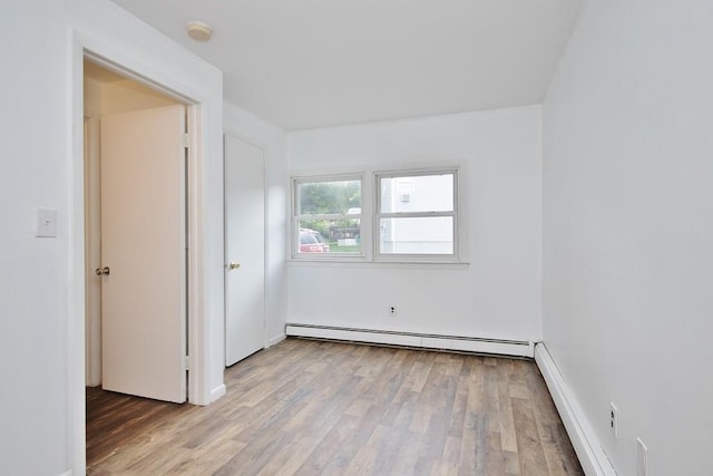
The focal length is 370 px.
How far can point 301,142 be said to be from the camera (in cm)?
445

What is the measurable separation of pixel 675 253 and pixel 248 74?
283cm

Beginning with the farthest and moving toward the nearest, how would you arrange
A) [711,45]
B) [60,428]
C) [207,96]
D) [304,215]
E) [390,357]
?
[304,215] → [390,357] → [207,96] → [60,428] → [711,45]

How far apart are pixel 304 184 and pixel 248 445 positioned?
3.00 metres

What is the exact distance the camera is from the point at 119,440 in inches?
85.4

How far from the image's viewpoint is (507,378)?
314 cm

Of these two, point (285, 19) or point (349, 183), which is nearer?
point (285, 19)

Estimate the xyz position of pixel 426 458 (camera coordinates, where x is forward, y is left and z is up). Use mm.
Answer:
(2016, -377, -1194)

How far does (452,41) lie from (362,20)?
24.9 inches

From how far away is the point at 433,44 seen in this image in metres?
2.43

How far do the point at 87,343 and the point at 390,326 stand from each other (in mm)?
2758

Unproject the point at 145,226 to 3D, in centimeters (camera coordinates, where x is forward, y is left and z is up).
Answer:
(271, 153, 8)

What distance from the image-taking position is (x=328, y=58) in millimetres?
2637

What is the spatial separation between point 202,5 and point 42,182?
1224mm

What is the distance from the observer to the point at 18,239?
1590 millimetres

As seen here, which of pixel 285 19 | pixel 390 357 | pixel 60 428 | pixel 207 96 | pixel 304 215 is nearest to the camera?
pixel 60 428

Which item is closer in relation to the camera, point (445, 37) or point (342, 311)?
point (445, 37)

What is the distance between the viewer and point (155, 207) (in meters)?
2.67

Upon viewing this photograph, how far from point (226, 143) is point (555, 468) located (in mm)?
3357

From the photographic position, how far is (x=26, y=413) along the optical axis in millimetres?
1600

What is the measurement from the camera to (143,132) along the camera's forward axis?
2.71m

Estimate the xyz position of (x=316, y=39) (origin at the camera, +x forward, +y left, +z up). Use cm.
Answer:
(238, 25, 127)
